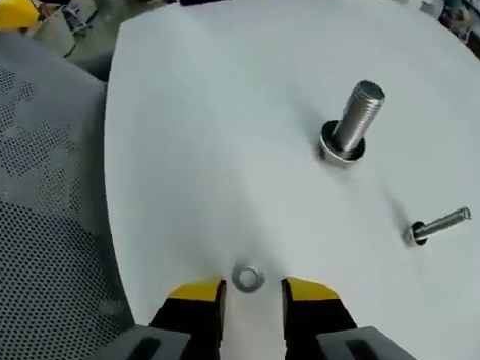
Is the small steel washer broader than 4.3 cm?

no

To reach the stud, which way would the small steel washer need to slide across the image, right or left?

right

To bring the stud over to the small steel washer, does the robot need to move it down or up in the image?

down

